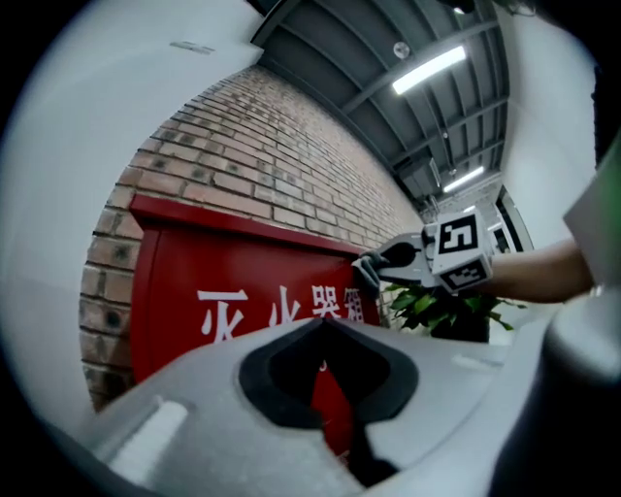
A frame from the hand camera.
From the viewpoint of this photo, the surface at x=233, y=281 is 120 millimeters away.
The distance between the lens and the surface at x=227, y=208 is 335 millimeters.
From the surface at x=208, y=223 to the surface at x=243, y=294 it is 71 millimeters.
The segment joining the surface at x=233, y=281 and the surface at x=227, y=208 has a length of 293 millimeters.
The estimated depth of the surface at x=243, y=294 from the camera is 122 millimeters.
